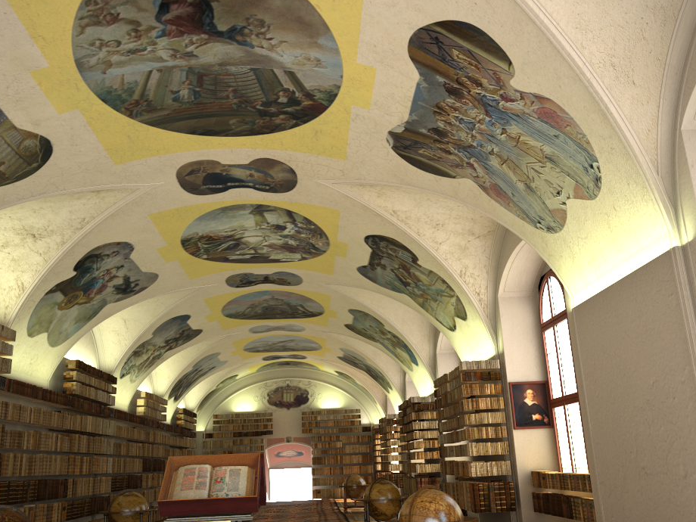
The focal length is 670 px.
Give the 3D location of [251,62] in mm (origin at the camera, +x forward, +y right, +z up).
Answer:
(9848, -1416, 2914)

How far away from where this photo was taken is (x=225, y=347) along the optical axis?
30391mm

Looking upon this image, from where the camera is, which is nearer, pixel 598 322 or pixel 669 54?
pixel 669 54

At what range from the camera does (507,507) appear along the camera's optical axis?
1377 centimetres

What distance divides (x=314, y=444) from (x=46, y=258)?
26276mm

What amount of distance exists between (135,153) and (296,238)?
596 centimetres

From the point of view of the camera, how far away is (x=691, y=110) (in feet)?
24.7

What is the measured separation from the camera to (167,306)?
21.4m

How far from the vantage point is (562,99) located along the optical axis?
26.6ft

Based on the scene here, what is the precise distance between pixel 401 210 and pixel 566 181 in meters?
5.31

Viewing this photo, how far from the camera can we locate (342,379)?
39.9 metres

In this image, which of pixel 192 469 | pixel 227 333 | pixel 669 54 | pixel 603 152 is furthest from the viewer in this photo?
pixel 227 333

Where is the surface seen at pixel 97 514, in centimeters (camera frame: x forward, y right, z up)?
(2122, -795, -805)

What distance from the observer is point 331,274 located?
20.0 m

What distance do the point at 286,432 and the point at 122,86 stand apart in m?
31.4

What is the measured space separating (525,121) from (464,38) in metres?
1.46

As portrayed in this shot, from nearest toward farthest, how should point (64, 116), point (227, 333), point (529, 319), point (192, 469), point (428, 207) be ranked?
point (192, 469) < point (64, 116) < point (428, 207) < point (529, 319) < point (227, 333)

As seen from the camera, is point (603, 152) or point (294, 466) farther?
point (294, 466)

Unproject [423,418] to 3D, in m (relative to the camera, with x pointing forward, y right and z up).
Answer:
(22.00, 2.47, -5.18)

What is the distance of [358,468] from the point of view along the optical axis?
37.7 meters

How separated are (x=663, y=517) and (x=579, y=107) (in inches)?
198

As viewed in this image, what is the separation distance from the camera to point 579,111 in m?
8.06

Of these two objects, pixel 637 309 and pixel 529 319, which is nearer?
pixel 637 309
